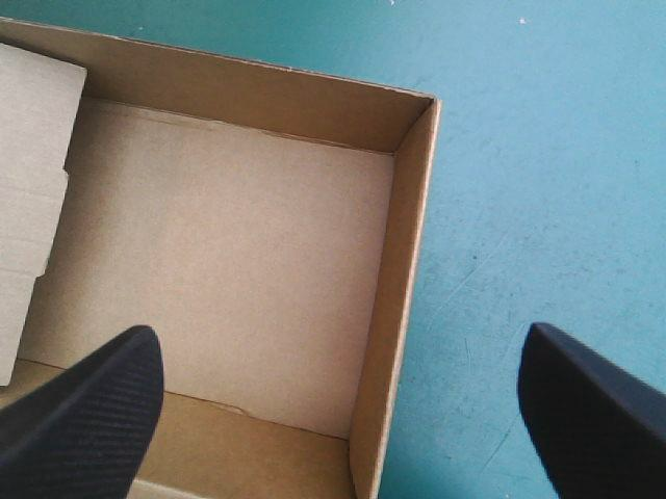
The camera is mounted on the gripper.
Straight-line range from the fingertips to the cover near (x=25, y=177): 22.6 cm.
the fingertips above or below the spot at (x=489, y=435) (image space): Above.
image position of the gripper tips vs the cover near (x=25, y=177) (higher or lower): Lower.
